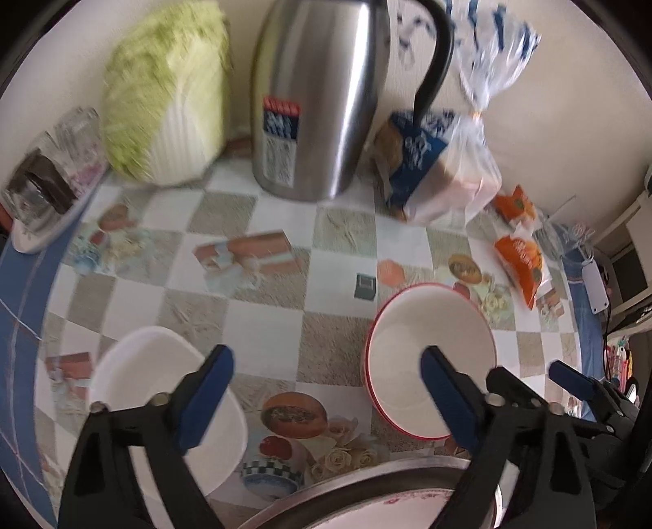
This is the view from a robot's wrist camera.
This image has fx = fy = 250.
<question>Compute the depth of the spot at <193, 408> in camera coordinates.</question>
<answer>roughly 6.8 cm</answer>
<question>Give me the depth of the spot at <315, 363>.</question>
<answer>roughly 20.2 cm</answer>
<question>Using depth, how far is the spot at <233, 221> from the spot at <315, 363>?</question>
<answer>roughly 16.4 cm</answer>
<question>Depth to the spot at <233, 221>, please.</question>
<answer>roughly 24.5 cm</answer>
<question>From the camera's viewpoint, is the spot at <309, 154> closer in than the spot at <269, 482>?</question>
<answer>no</answer>
